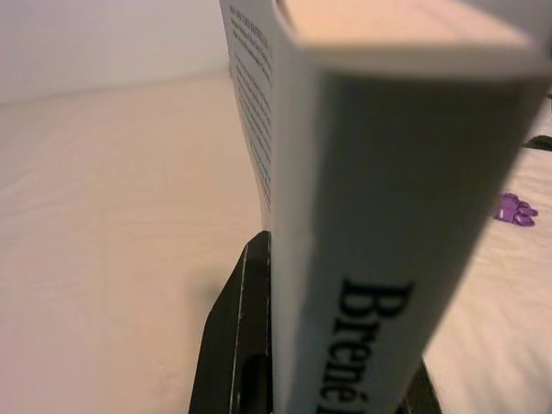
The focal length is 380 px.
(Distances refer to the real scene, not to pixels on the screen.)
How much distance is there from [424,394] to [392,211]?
0.146 feet

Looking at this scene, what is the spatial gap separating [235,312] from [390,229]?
0.128ft

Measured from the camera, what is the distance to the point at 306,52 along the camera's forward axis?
4.5 cm

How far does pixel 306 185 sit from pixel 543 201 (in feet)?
2.27

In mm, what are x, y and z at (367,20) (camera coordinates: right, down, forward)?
(17, -36, 70)

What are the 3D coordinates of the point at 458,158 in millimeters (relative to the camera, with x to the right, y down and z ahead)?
(20, -5, 40)

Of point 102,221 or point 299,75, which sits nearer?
point 299,75

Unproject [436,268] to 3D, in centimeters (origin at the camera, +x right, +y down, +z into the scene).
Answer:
(2.0, 0.8, 4.7)

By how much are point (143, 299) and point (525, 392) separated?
1.453 feet

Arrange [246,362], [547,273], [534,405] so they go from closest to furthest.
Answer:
[246,362], [534,405], [547,273]

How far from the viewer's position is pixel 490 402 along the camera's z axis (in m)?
0.38

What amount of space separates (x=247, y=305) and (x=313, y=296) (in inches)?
0.99

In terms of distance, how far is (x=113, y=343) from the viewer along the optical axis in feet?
1.42

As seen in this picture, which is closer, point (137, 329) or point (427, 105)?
point (427, 105)

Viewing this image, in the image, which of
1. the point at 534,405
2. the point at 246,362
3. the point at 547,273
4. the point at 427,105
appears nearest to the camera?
the point at 427,105

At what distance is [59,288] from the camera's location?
1.593 ft

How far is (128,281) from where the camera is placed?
1.611 feet

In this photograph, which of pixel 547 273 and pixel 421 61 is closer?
pixel 421 61

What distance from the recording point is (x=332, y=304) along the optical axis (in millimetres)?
49

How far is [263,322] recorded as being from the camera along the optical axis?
68mm

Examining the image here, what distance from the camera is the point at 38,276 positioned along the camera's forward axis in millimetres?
499

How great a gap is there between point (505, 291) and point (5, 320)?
625mm

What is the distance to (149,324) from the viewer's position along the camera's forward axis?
45.0cm
